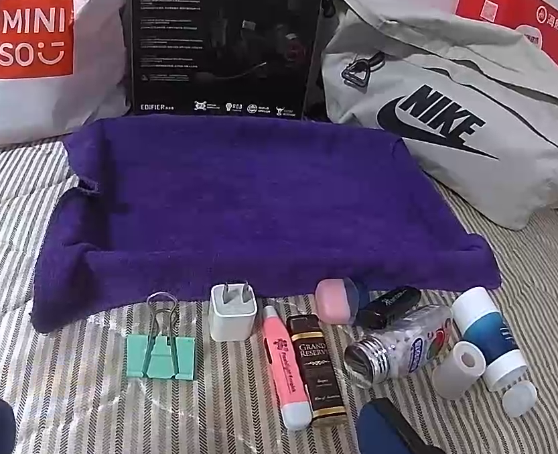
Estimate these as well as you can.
Prompt: How far does the camera sit from the point at 454,61? Answer in cm. Digits only.
Response: 43.6

Prompt: am i right that the point at 326,379 is further from camera than the point at 353,27
Response: no

Prompt: Identify the one closer to the camera: the point at 229,201 or the point at 24,320.
Response: point at 24,320

